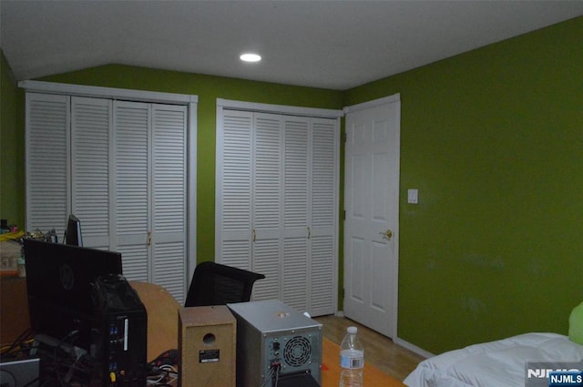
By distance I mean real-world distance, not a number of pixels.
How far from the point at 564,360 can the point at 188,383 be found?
1.93m

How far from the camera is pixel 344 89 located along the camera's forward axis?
4.81 metres

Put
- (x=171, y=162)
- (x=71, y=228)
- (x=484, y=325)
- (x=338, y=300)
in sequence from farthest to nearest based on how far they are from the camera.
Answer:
(x=338, y=300), (x=171, y=162), (x=484, y=325), (x=71, y=228)

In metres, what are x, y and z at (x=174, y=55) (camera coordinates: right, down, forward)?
(-0.95, -1.12, 3.51)

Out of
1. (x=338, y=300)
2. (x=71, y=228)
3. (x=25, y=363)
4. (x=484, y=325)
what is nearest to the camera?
(x=25, y=363)

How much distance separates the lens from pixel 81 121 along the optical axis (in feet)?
12.2

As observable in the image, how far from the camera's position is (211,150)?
4.20 meters

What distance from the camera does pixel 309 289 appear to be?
473cm

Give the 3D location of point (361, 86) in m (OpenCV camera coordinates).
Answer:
(0.74, -1.14, 4.59)

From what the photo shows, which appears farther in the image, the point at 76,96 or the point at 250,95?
the point at 250,95

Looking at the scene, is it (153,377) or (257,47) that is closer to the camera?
(153,377)

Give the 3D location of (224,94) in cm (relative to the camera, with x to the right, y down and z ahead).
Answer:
(-66, -98, 426)

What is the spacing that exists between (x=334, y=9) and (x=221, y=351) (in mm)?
2010

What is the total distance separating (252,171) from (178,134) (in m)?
0.82

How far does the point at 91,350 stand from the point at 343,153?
380 centimetres

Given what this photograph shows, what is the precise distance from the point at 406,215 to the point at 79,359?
3.11 meters

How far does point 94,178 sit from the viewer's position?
3758 millimetres

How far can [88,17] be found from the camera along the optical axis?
8.20 ft

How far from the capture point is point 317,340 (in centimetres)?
131

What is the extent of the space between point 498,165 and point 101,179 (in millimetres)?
3228

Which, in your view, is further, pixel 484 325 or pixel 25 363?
pixel 484 325

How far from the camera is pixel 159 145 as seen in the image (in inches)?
157

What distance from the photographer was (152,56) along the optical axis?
11.7 ft
